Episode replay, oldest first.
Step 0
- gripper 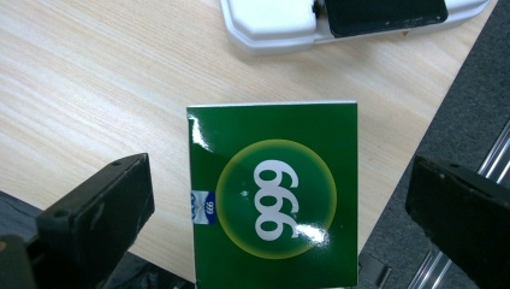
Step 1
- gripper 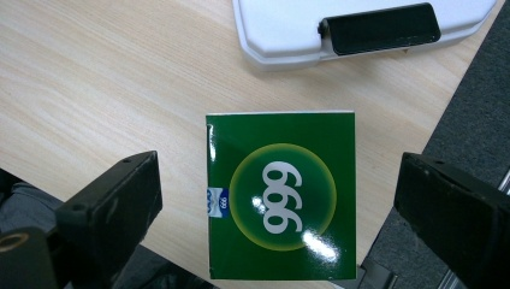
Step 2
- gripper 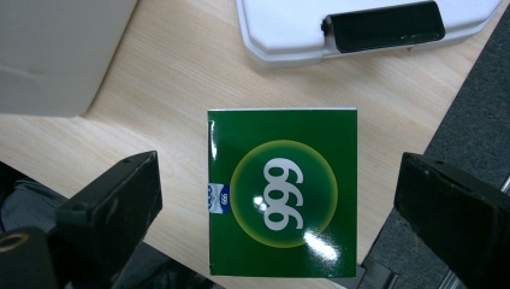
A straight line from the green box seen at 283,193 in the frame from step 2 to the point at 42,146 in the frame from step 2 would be 8.3 inches long.
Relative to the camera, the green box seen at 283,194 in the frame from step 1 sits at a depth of 5.1 inches.
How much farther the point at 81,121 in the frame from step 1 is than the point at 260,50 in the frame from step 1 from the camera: 1.3 inches.
